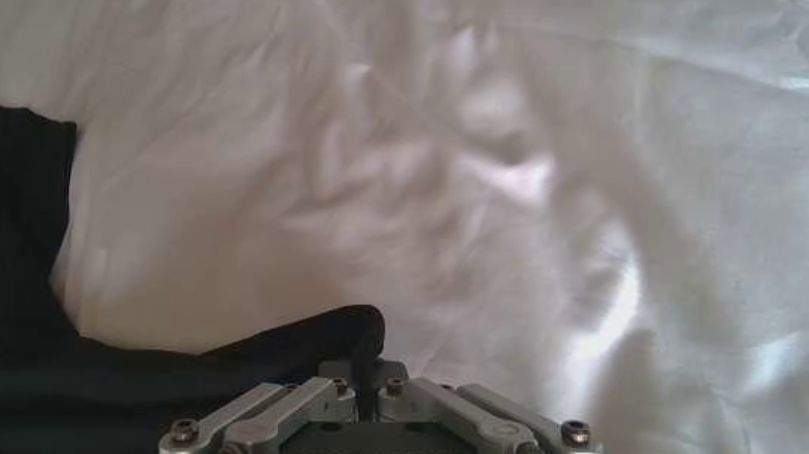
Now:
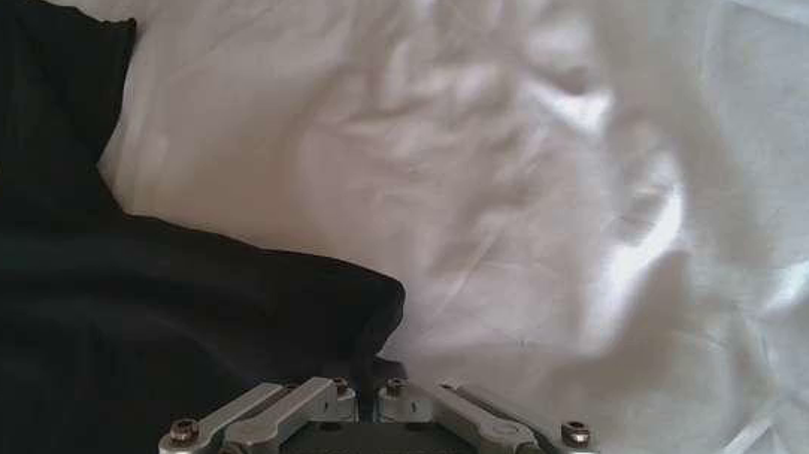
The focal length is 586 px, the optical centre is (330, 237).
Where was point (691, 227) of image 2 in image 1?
[651, 302]
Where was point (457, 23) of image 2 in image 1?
[388, 96]
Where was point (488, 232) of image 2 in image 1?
[438, 329]
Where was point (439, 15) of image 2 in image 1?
[369, 90]
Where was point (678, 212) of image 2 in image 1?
[635, 286]
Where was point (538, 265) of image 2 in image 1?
[490, 364]
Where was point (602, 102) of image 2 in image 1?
[542, 168]
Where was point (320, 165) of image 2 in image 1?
[259, 266]
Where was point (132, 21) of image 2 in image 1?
[72, 124]
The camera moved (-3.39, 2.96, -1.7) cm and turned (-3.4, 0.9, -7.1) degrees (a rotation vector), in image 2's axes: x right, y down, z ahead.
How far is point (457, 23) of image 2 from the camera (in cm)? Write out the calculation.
Match in image 1: (388, 96)
Lens distortion: small
Corrected for the turn = (388, 96) rotated by (3.4, -0.9, 7.1) degrees = (399, 67)
Shift in x = 399 − 457 = -58 px
Pixels from centre = 399 − 330 = 69 px
Depth = (focal length × move right − pixels from centre × move ahead) ÷ shift = (586 × (-3.39) − 69 × (-1.7)) ÷ (-58) = (-1986.54 − (-117.3)) ÷ (-58) = -1869.24 ÷ (-58) = 32.2 cm
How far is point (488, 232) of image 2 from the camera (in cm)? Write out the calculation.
Match in image 1: (438, 329)
Lens distortion: small
Corrected for the turn = (438, 329) rotated by (3.4, -0.9, 7.1) degrees = (418, 305)
Shift in y = 305 − 232 = 73 px
Pixels from centre = 305 − 237 = 68 px
Depth = (focal length × move down − pixels from centre × move ahead) ÷ shift = (586 × 2.96 − 68 × (-1.7)) ÷ 73 = (1734.56 − (-115.6)) ÷ 73 = 1850.16 ÷ 73 = 25.3 cm
